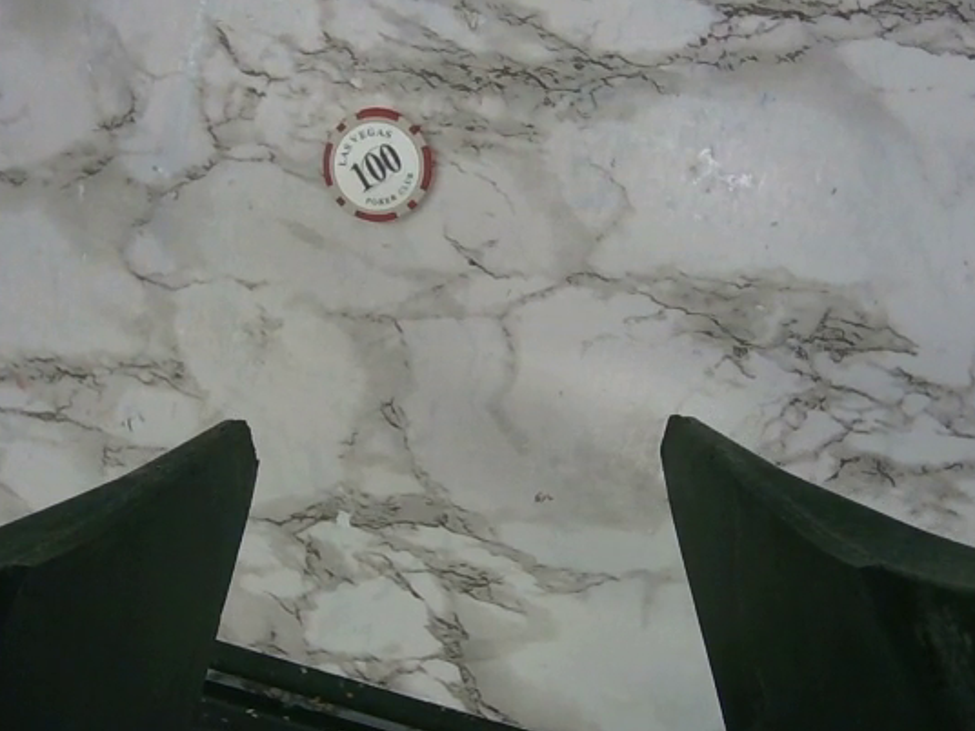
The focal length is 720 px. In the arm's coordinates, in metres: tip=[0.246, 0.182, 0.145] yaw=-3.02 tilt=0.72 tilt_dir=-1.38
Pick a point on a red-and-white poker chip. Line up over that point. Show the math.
Red-and-white poker chip: at (379, 157)
Spot straight below the gripper: (489, 339)
Error right in the image ≈ -0.039 m
Error up in the image ≈ 0.069 m
Image right, in the arm's axes = (cos(yaw), sin(yaw)) = (cos(-3.02), sin(-3.02)) = (-0.993, -0.121)
Image up, in the arm's axes = (-sin(yaw), cos(yaw)) = (0.121, -0.993)
Move = error right × image right + error up × image up = -0.039 × (-0.993, -0.121) + 0.069 × (0.121, -0.993) = (0.047, -0.064) m
Target = tip + move = (0.246, 0.182) + (0.047, -0.064) = (0.293, 0.118) m
Distance to move = √(0.047² + (-0.064)²) = 0.079 m
Lined up before the move (within 0.02 m)? 0.079 ≥ 0.02, so no
